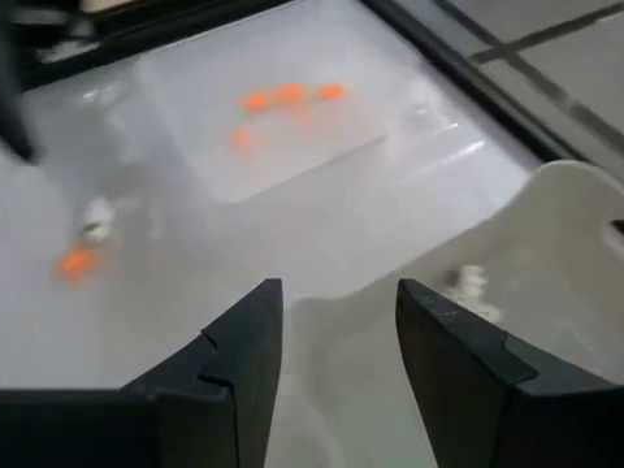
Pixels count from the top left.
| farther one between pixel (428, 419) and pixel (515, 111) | pixel (515, 111) |
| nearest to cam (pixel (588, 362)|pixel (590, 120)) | pixel (588, 362) |
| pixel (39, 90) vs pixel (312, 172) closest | pixel (312, 172) |
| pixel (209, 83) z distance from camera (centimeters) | 40.8 |
